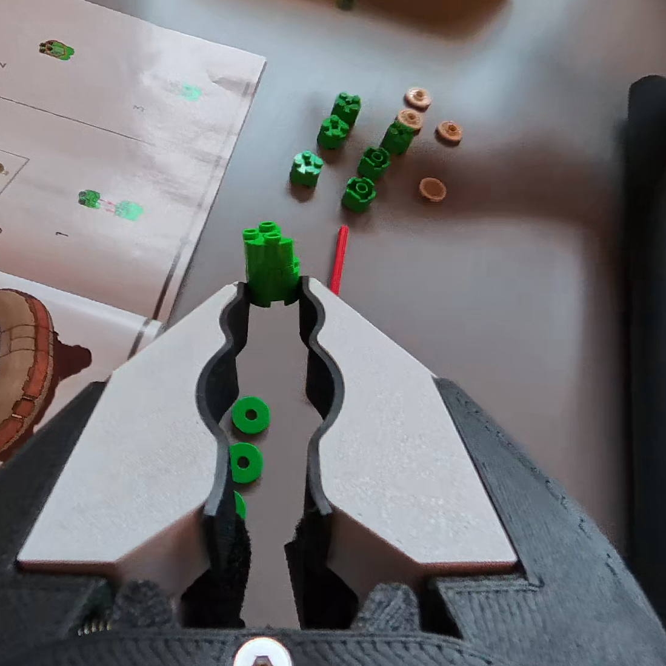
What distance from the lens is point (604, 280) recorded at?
0.975ft

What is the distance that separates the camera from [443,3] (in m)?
0.385

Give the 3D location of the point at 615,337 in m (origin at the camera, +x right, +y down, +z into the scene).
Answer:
(0.146, 0.003, 0.280)

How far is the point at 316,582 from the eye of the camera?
0.599ft

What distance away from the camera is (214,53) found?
29.1cm

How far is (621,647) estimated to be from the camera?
60 millimetres

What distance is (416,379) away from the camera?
9.8cm

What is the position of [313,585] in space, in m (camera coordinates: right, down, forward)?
(-0.009, 0.094, 0.182)

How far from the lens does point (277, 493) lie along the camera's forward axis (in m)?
0.193

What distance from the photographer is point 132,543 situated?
0.207 feet

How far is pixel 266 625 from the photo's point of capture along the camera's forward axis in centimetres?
17.2
